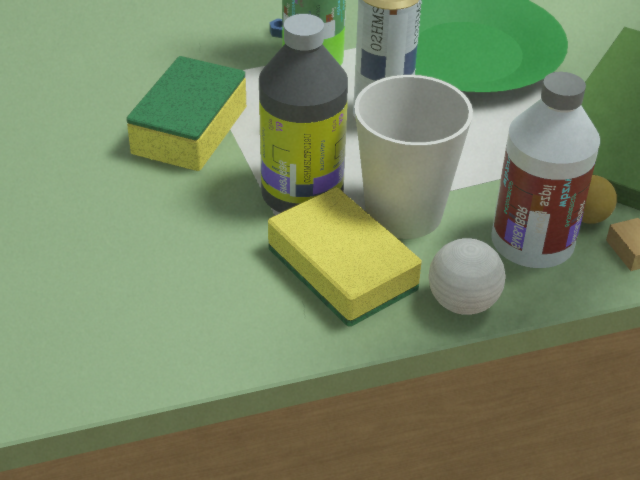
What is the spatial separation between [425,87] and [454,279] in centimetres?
17.0

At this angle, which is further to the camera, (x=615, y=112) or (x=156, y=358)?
(x=615, y=112)

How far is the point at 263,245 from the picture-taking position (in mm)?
883

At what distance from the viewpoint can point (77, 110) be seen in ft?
3.316

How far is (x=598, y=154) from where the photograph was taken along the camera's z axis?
94.4 centimetres

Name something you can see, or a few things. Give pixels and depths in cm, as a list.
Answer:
- cup (410, 168): 82.7 cm
- ball (466, 276): 79.2 cm

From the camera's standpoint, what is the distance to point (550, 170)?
0.802 m

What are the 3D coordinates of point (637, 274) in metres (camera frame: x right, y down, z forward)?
(0.250, 0.027, 0.865)

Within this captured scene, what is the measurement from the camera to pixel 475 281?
79.2cm

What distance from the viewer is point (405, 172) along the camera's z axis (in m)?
0.831

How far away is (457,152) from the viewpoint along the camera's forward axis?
837 millimetres

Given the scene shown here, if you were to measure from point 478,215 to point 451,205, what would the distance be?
0.025 metres

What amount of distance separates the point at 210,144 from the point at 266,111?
11.6cm

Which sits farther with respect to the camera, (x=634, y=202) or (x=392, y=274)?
(x=634, y=202)

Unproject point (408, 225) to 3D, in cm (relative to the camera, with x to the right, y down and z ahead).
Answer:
(7.1, -1.2, 87.8)

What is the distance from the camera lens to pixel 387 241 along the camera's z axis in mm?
841

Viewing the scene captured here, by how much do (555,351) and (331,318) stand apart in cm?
112.9

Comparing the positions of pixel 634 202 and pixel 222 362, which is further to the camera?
pixel 634 202
